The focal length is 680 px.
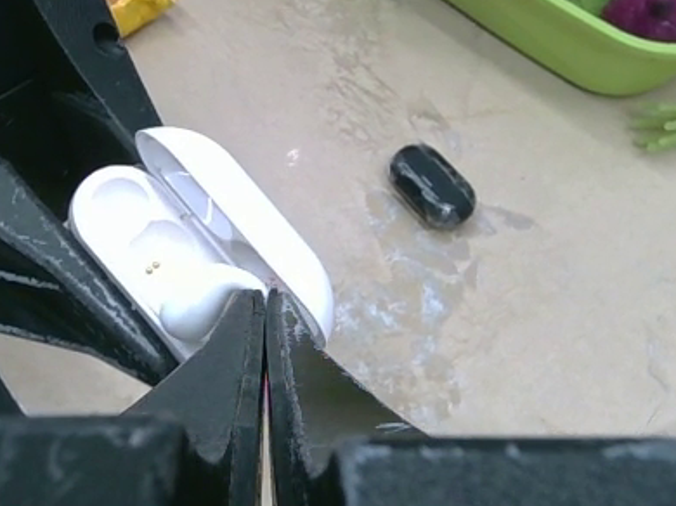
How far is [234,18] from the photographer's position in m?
0.549

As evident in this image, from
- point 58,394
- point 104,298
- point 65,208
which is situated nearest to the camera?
point 104,298

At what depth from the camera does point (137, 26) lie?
521mm

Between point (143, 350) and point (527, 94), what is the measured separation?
44.9 cm

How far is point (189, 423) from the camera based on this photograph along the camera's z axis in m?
0.077

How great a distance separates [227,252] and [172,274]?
14 millimetres

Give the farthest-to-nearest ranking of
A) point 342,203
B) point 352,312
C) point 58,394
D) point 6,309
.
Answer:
point 342,203 > point 352,312 > point 58,394 > point 6,309

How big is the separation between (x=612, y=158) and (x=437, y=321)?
0.190m

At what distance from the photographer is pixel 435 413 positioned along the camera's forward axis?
0.418 metres

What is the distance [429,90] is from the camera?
529 mm

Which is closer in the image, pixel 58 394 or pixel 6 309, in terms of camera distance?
pixel 6 309

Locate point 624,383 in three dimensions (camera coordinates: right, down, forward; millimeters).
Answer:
(174, 80, 438)

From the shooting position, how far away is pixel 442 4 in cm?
57.2

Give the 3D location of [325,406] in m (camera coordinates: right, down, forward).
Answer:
(-0.002, 0.019, 0.084)

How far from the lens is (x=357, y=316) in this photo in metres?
0.442

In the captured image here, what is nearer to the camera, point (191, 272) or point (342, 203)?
point (191, 272)

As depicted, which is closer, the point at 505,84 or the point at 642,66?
the point at 642,66

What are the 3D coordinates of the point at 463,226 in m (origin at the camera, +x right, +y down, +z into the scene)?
(0.085, -0.019, 0.478)

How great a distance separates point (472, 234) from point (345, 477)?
1.478ft

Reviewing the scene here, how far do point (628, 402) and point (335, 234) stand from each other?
207mm

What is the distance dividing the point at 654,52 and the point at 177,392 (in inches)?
18.23

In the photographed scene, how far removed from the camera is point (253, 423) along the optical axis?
8.0 centimetres

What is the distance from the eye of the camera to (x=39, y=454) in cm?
3.2
